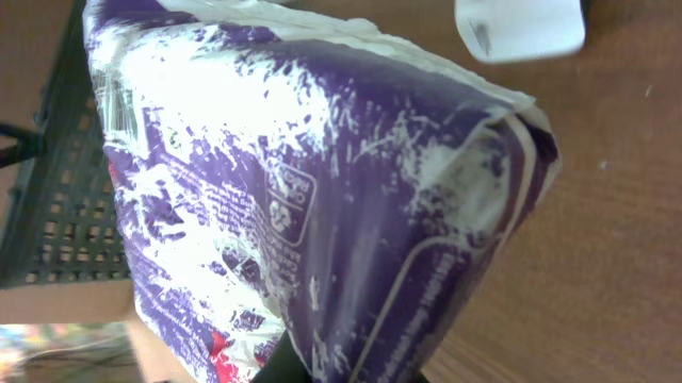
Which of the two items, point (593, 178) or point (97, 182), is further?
point (97, 182)

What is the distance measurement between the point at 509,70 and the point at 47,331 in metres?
2.773

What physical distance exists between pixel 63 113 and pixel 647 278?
57.5 centimetres

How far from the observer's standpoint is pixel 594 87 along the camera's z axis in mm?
255

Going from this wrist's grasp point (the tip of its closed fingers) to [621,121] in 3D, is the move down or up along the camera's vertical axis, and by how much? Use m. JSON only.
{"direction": "up", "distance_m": 0.083}

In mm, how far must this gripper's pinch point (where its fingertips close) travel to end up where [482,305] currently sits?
221

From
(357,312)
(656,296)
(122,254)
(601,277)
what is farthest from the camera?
(122,254)

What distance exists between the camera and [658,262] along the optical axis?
209 mm

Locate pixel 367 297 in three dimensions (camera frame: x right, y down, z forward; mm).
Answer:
(6, 21, 69)

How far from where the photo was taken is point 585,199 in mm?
243

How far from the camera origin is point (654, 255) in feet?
0.691

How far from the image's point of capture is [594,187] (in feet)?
0.790

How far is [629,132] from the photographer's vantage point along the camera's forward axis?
234 mm

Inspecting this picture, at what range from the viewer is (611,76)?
249 millimetres

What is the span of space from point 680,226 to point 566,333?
3.74 inches

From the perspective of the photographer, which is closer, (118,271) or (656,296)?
(656,296)

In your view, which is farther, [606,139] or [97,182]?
[97,182]

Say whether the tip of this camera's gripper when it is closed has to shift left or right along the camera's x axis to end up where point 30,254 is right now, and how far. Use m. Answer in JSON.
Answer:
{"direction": "left", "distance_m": 0.391}

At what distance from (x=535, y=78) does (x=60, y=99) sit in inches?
19.97

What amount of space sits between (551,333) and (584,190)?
103 mm

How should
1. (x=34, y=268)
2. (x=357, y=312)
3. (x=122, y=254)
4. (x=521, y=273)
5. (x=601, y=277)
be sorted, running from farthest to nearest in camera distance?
1. (x=122, y=254)
2. (x=34, y=268)
3. (x=521, y=273)
4. (x=601, y=277)
5. (x=357, y=312)

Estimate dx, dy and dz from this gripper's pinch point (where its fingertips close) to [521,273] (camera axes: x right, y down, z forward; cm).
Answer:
(13.9, 2.8, 16.5)

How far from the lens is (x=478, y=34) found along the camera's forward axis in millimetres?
289

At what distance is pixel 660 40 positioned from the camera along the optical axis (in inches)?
9.21

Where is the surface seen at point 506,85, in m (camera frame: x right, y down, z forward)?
(0.149, -0.093, 0.304)

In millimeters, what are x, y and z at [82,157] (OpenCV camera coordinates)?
(-328, -42, 440)

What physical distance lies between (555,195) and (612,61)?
10.6 centimetres
